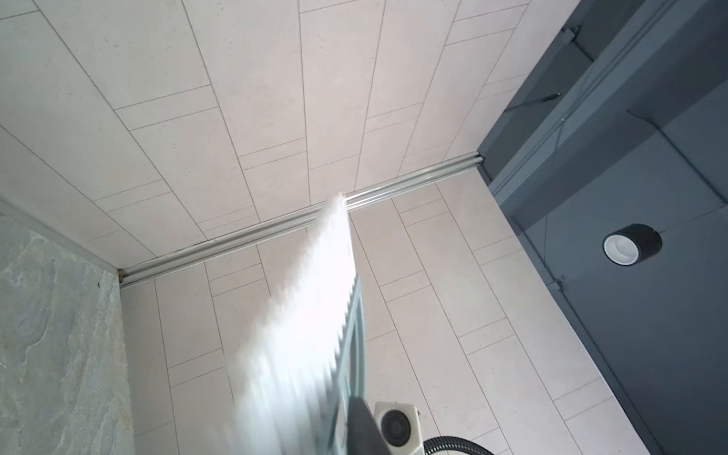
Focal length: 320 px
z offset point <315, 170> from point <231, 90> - 26.7 cm.
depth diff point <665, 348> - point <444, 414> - 126.0 cm.
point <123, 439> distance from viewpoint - 48.3 cm.
